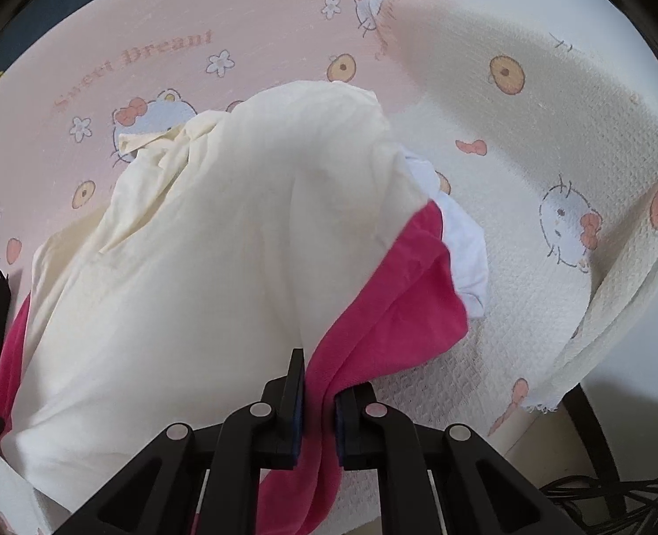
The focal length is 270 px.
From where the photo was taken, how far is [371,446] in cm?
6.3

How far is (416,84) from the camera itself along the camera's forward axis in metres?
0.369

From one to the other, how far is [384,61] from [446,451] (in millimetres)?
536

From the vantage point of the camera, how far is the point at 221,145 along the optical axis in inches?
12.60

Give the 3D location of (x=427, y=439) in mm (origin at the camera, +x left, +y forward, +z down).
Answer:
(-29, 64, 49)

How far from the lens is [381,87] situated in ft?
1.287

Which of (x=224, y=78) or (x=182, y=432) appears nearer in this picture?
(x=182, y=432)

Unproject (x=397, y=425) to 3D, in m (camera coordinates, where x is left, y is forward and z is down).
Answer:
(-0.020, 0.067, 0.045)

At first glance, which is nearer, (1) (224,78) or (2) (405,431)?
(2) (405,431)

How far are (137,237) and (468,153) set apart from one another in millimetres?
444

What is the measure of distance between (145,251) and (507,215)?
16.58 inches

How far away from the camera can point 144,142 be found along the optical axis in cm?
35.6

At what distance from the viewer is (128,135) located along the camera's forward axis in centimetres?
34.2

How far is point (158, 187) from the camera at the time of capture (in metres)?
0.315

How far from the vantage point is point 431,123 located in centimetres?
36.0

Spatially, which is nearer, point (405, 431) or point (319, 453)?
point (405, 431)

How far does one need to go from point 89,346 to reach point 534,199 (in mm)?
578
